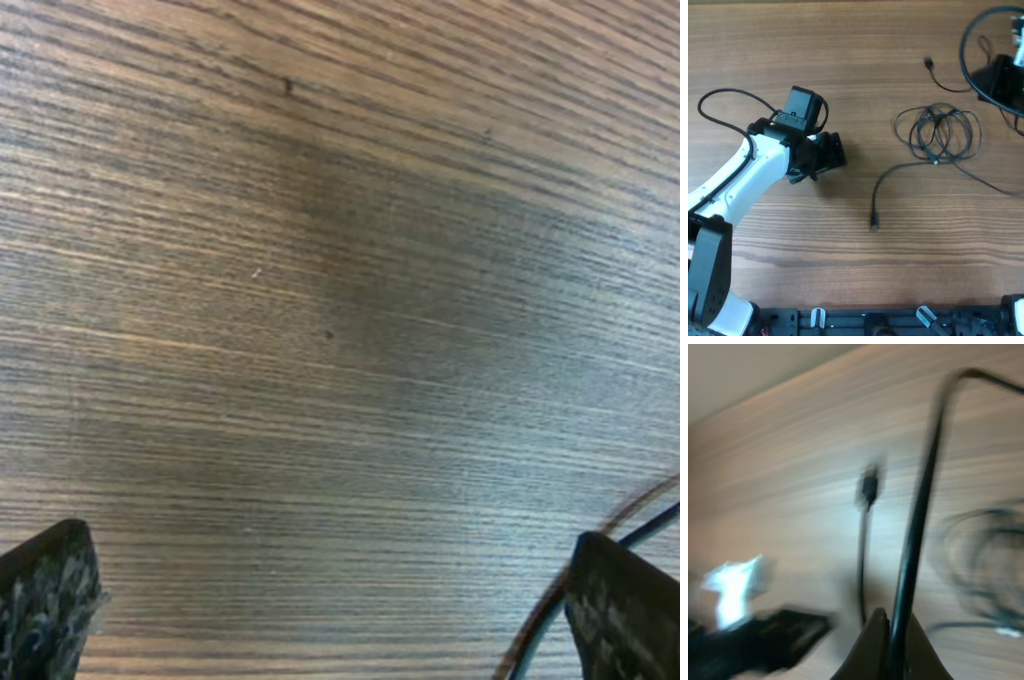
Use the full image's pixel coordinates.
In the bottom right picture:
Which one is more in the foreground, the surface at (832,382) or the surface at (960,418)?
the surface at (960,418)

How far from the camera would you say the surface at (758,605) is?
55.4cm

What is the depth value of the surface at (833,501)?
48.6cm

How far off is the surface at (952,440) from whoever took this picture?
38.0cm

